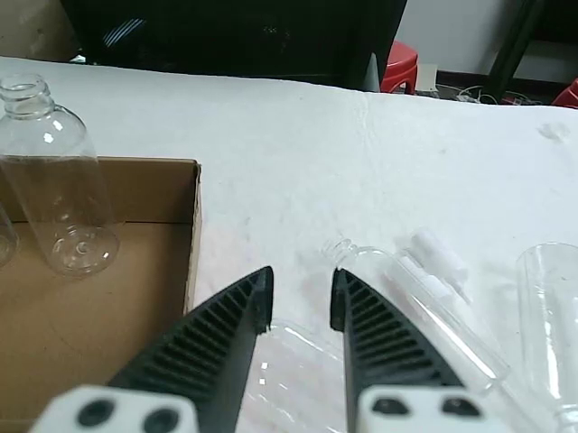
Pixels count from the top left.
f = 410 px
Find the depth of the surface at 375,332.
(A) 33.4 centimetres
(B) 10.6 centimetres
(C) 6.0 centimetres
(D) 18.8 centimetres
B

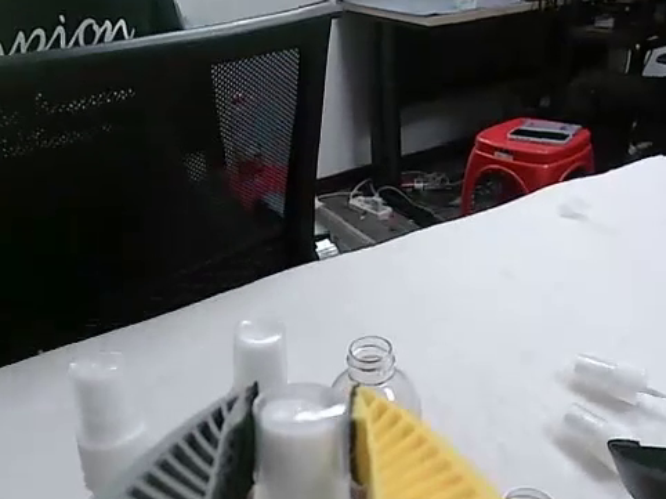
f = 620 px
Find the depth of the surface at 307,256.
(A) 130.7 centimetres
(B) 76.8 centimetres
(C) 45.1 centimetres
B

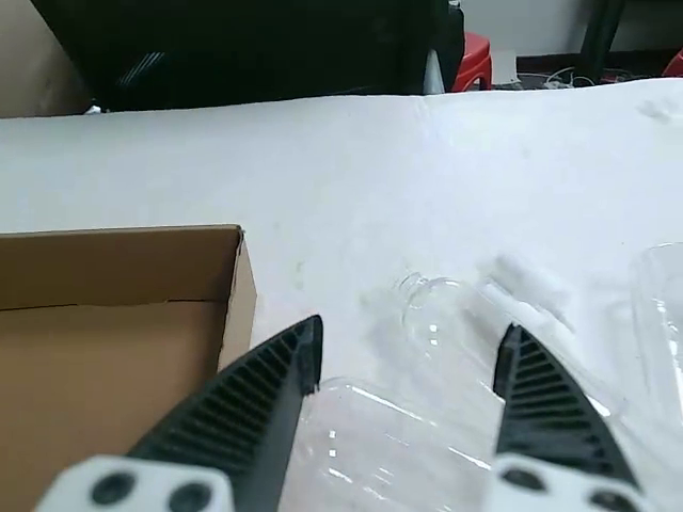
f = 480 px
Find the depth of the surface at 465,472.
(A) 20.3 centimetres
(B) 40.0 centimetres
A

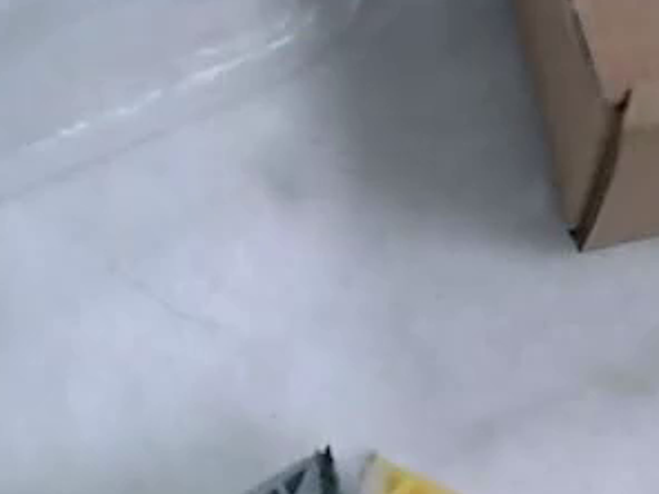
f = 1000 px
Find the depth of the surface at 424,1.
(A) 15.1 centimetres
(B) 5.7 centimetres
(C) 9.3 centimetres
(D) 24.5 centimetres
A

